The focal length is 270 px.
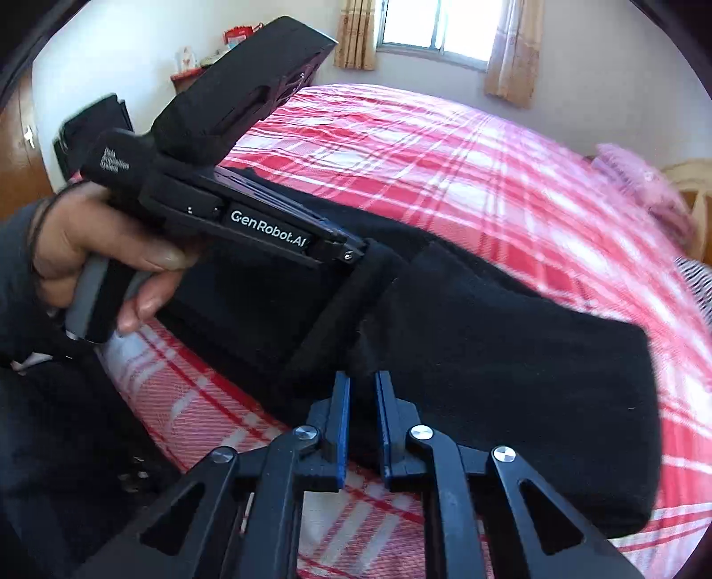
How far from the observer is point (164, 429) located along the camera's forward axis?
11.2 centimetres

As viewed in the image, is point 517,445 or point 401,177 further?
point 401,177

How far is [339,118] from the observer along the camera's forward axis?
1.526 ft

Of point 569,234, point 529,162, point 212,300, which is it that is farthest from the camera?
point 529,162

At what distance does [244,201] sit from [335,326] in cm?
7.5

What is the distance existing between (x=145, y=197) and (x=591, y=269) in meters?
0.35

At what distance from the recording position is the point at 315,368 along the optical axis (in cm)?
13.0

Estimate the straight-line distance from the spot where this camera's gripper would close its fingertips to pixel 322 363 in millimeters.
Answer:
21

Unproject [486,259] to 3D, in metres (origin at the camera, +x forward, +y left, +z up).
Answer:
(0.193, -0.098, 0.037)

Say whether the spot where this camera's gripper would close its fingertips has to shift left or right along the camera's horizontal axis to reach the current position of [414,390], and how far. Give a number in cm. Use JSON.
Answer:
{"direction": "right", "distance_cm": 2.5}

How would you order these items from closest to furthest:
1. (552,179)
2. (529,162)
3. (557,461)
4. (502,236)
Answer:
(557,461) → (502,236) → (552,179) → (529,162)

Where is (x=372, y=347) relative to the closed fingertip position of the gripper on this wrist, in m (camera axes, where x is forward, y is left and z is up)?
(0.002, -0.006, 0.017)

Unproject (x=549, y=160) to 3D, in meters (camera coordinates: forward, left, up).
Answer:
(0.536, -0.529, 0.406)

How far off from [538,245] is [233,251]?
0.27m

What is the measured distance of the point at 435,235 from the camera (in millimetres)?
200

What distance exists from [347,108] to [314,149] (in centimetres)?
34.5

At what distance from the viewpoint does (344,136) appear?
38.1 centimetres

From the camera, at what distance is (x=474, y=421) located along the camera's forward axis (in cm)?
11.0

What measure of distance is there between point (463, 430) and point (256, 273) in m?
0.15

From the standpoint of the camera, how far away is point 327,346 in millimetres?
134

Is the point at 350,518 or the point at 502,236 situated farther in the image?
the point at 502,236

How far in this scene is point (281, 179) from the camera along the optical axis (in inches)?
10.60

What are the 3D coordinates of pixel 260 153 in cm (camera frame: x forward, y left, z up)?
(31.6, 13.3, 21.1)

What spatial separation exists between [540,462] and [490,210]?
0.809ft

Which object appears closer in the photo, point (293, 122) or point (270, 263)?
point (270, 263)

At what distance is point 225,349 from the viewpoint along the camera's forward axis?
5.51 inches

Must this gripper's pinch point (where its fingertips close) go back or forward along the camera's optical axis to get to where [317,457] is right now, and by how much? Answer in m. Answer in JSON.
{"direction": "back", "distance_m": 0.059}
